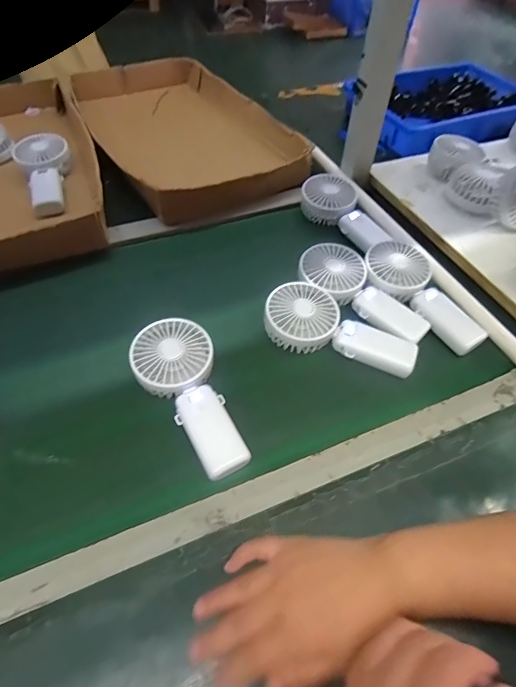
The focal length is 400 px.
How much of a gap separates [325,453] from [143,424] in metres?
0.200

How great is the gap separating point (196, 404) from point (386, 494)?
7.98 inches

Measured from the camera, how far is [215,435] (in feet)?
1.297

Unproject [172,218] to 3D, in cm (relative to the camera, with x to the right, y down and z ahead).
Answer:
(-12.8, -18.9, 60.2)

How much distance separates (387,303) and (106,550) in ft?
1.339

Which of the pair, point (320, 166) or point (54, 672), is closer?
point (54, 672)

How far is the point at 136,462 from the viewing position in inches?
16.87

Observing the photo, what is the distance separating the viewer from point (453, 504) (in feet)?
1.223

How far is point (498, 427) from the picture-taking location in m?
0.415

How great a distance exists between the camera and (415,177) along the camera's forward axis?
682mm

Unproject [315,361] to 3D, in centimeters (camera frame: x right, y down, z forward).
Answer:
(6.9, 2.2, 47.8)

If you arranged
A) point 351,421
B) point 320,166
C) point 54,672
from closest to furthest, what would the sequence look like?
point 54,672 → point 351,421 → point 320,166

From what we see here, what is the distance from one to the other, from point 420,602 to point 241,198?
55.7 centimetres

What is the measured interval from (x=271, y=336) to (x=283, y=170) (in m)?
0.307

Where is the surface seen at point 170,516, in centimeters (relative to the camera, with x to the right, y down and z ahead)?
(-7.9, 15.8, 36.3)

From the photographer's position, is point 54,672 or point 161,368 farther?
point 161,368

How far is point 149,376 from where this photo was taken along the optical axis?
415 mm

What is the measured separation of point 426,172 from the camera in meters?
0.681

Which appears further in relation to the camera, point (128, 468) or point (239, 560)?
point (128, 468)

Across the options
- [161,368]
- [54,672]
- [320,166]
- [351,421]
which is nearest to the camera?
[54,672]

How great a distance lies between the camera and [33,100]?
796mm

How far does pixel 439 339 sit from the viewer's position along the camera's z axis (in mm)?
499

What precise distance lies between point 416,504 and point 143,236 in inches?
19.73
